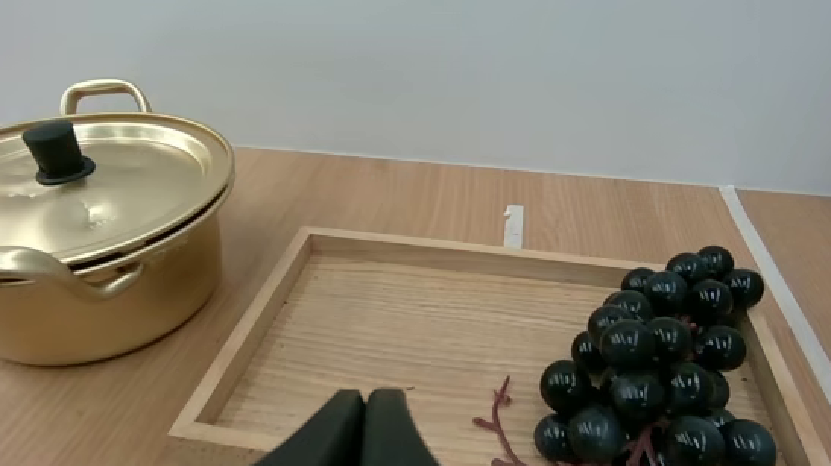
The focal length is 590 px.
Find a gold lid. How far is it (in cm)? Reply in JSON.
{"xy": [163, 169], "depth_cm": 31.5}
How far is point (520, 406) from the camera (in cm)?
26.9
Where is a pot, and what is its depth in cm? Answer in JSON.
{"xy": [85, 251], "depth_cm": 24.7}
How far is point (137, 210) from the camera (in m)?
0.281
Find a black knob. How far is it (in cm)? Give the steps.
Pixel: (52, 141)
Edges: (47, 121), (69, 181)
Apparent span = √((69 - 47)² + (181 - 121)²) = 64 px
Physical span ≈ 3.0 cm
Distance = focal length × physical span / apparent span = 590 × 3.0 / 64 = 27.7 cm
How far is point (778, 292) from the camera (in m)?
0.356
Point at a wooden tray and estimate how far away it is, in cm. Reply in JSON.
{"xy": [433, 319], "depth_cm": 31.6}
